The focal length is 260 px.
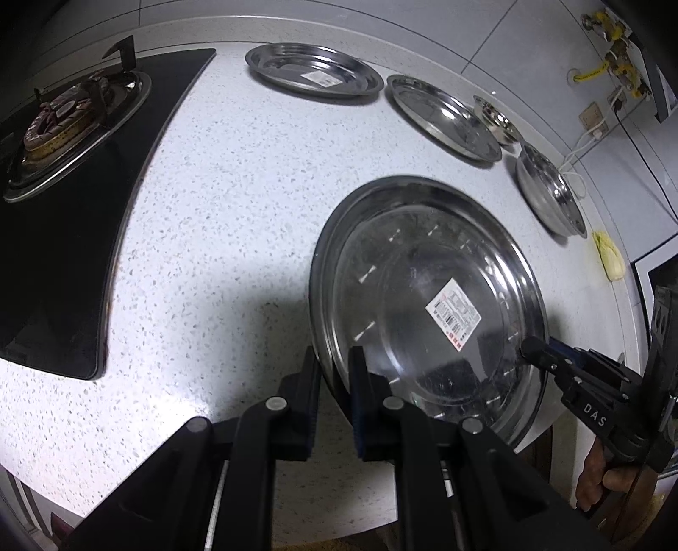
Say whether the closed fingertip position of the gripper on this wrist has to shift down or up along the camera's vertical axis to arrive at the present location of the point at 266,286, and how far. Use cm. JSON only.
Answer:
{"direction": "up", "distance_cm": 3.4}

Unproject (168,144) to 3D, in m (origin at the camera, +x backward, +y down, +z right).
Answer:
(-0.139, -0.101, -0.121)

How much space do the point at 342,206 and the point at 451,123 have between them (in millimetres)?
282

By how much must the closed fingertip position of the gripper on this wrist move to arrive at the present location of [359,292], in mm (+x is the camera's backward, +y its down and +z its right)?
(-7, -31, 13)

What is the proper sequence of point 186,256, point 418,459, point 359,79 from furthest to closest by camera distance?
point 359,79 → point 186,256 → point 418,459

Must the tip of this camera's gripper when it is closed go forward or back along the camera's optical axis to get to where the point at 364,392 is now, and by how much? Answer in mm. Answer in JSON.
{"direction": "back", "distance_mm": 46}

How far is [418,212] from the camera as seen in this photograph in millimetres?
169

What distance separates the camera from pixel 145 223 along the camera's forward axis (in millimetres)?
116

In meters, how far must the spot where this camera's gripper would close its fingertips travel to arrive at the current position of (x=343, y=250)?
0.053

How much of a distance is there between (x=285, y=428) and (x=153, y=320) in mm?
81

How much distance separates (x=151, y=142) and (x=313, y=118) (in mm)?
135

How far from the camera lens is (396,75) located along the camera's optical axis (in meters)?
0.272

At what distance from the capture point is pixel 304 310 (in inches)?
5.13

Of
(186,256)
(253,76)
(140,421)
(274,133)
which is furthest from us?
(253,76)

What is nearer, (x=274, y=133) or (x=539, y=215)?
(x=274, y=133)

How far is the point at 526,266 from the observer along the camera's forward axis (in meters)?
0.171

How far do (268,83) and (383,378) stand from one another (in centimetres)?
27.8

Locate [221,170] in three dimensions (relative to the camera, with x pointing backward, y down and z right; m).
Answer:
(-0.144, -0.073, -0.073)

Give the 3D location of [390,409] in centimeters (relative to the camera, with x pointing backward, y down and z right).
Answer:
(-7.4, 3.9, 1.7)

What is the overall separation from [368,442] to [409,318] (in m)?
0.087

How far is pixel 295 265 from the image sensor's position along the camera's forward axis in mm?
136

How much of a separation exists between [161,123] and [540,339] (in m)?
0.345

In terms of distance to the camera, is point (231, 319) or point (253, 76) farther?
point (253, 76)

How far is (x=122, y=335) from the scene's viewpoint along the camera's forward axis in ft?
0.301

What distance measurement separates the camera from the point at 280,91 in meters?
0.200

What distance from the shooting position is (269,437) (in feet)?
0.204

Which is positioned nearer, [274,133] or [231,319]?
[231,319]
